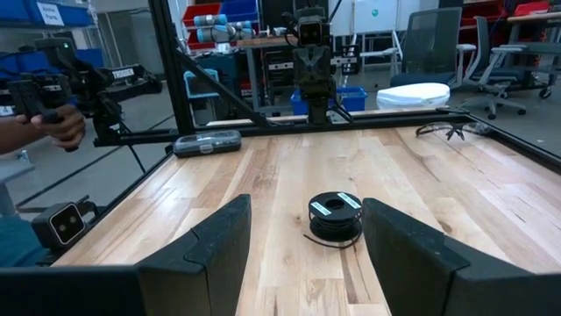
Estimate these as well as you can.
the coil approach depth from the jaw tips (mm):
194
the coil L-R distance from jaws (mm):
52 right
